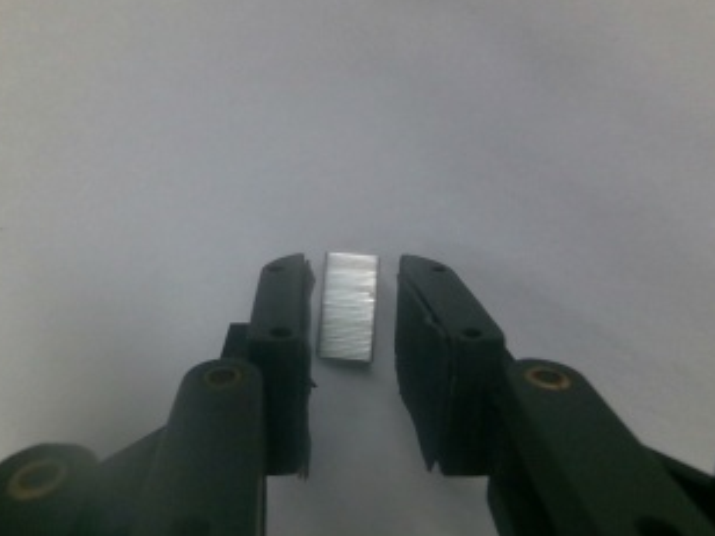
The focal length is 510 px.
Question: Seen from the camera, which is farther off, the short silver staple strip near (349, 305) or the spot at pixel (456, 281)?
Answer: The short silver staple strip near (349, 305) is deeper.

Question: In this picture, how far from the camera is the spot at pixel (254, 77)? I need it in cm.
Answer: I'd estimate 13.7 centimetres.

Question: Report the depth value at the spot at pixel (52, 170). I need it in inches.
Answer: The depth is 5.1 inches.

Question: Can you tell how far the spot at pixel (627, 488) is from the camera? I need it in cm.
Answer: Estimated at 5.0 centimetres.

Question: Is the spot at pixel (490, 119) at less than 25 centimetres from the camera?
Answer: Yep.

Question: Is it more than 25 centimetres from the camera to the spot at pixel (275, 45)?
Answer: Nope.

